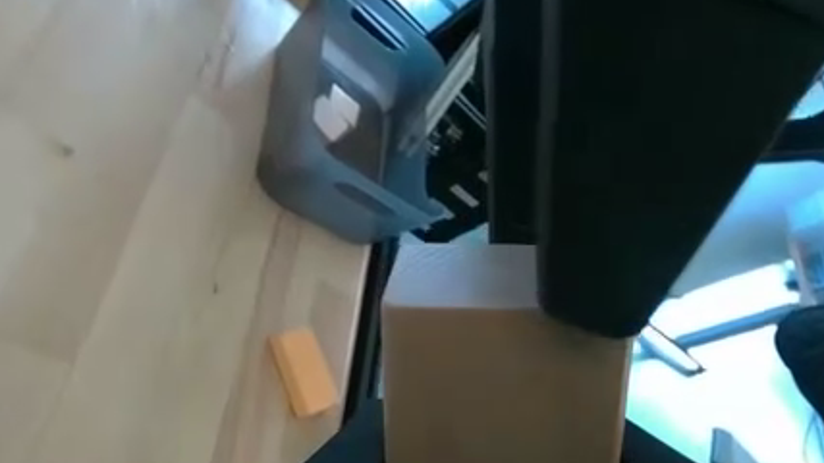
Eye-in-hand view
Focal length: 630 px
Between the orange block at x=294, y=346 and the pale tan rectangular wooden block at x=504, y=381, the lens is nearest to the pale tan rectangular wooden block.
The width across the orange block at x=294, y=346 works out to 1.4 in.
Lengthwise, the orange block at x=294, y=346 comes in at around 2.5 in.
